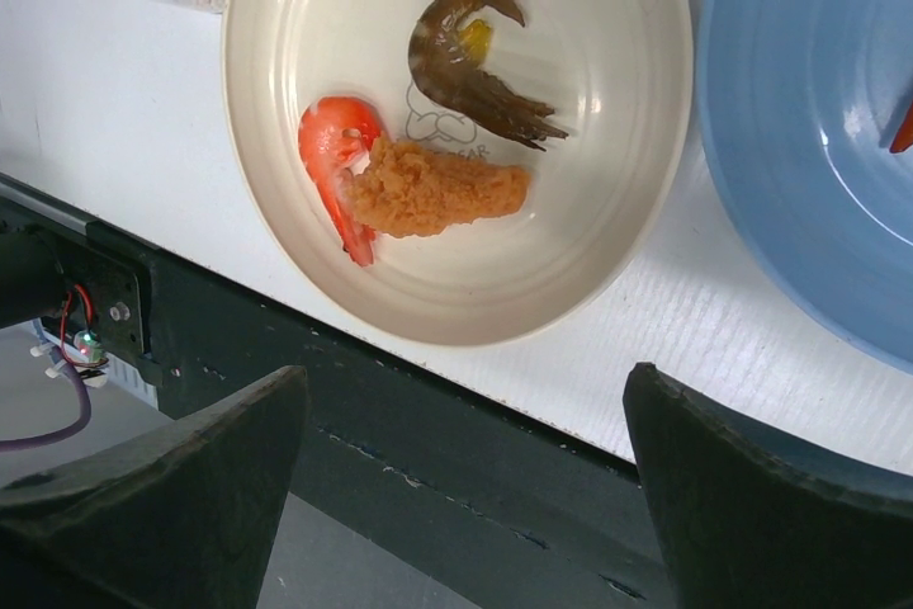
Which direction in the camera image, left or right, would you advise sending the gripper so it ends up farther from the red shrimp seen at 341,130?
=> right
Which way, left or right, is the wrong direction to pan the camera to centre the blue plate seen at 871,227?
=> left
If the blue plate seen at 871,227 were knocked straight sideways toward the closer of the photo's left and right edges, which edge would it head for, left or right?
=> right
